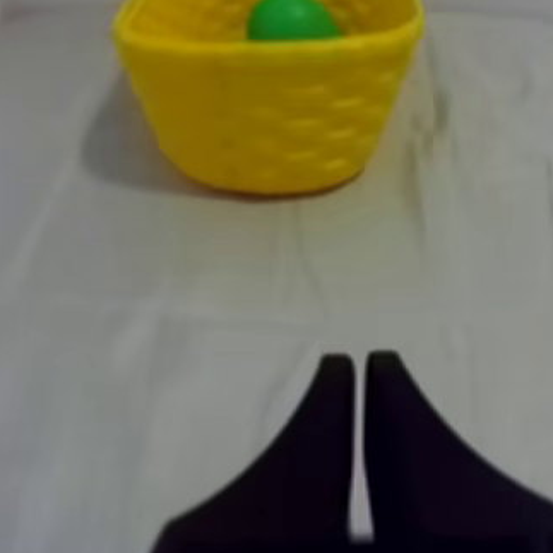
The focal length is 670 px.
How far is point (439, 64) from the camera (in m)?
0.586
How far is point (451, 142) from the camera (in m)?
0.500
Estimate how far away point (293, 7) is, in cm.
49.3
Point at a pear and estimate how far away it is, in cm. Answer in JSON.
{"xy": [291, 17], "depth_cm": 49.1}
